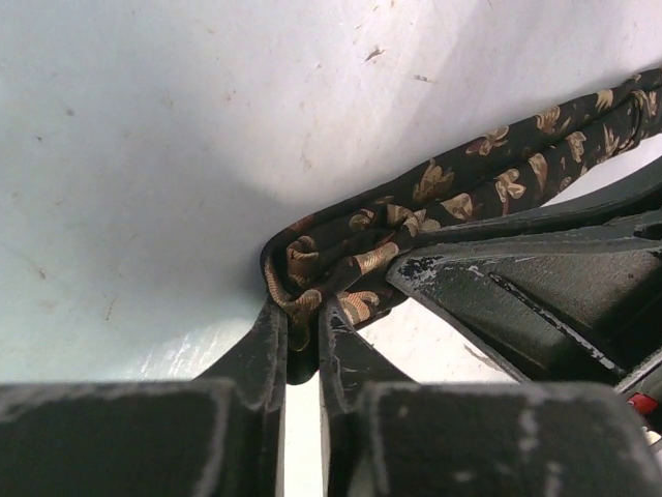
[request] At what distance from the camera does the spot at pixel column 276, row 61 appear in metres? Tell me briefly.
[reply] Close to 0.125 m.
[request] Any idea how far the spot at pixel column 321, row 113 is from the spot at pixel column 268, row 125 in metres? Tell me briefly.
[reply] Approximately 0.022 m.
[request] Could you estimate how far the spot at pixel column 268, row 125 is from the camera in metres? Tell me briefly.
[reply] Looks like 0.129 m.
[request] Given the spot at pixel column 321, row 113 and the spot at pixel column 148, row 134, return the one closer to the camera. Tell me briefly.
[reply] The spot at pixel column 148, row 134 is closer.
